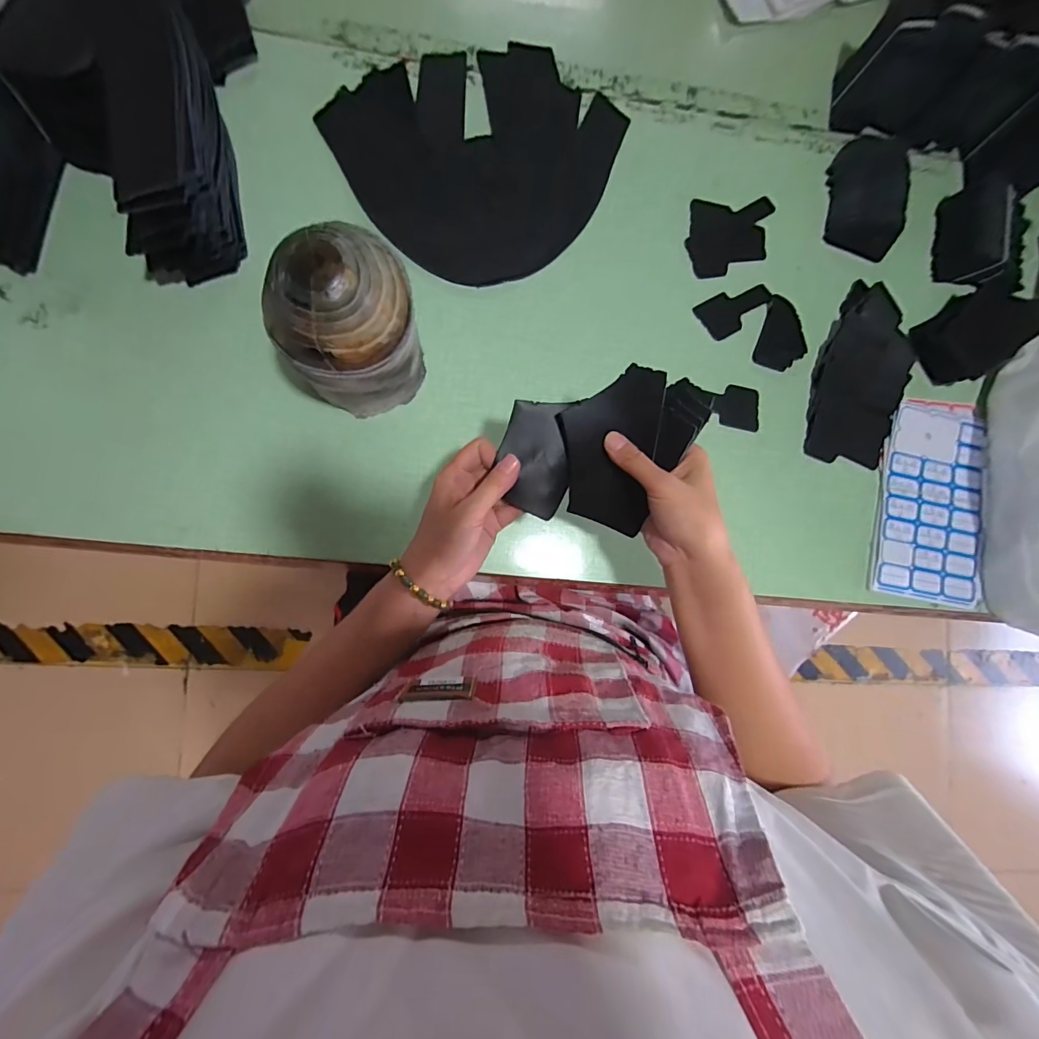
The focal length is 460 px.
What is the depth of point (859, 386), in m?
0.48
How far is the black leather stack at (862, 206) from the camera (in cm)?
50.8
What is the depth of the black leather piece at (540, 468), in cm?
36.9
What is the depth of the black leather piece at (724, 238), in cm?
50.7
